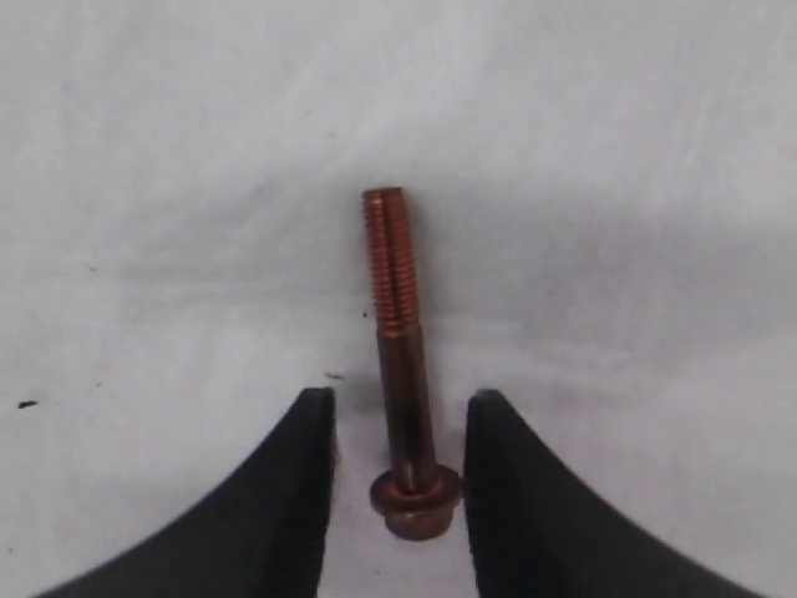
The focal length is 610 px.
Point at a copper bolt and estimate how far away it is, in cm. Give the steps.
Location: (416, 495)
Edges: (407, 206), (417, 540)
Size in pixels = sqrt((417 - 407)^2 + (540 - 206)^2) = 334 px
Physical size: about 7.4 cm
Depth = focal length * physical size / size in pixels = 610 * 7.4 / 334 = 13.5 cm
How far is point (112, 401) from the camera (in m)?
0.139
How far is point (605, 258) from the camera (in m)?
0.147
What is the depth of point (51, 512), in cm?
14.3
